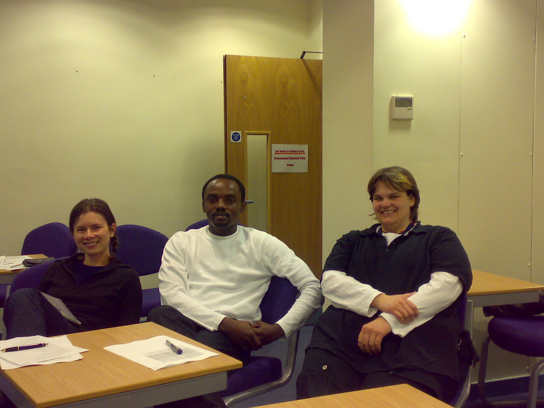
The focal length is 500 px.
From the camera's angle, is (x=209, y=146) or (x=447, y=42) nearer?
(x=447, y=42)

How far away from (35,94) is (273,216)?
7.38ft

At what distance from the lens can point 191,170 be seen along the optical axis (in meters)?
4.66

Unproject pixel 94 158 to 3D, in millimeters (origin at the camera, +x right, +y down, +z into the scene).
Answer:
(-1541, -395, 4359)

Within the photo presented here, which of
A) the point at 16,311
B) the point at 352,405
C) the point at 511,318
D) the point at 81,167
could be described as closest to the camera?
the point at 352,405

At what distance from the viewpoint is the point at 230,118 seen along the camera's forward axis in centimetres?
430

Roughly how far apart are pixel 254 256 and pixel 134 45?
2908mm

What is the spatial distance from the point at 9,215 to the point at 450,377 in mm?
3696

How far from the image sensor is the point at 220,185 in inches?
95.9

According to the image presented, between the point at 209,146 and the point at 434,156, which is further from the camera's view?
the point at 209,146

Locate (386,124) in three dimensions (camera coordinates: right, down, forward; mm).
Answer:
(643, -448, 2836)

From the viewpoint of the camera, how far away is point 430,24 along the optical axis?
2.85m

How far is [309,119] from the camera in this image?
15.0 feet

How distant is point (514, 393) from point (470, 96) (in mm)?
1727

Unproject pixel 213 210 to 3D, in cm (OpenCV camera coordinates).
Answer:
(-28, 3, 241)

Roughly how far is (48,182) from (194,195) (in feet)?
4.09

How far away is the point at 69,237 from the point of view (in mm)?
3414

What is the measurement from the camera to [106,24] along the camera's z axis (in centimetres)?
436

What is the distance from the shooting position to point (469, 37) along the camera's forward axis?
291cm

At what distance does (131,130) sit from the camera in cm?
446

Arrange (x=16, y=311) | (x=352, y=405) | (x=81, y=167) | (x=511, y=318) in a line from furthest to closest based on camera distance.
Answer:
(x=81, y=167), (x=511, y=318), (x=16, y=311), (x=352, y=405)

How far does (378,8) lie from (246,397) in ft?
6.98

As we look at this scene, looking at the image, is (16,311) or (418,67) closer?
(16,311)
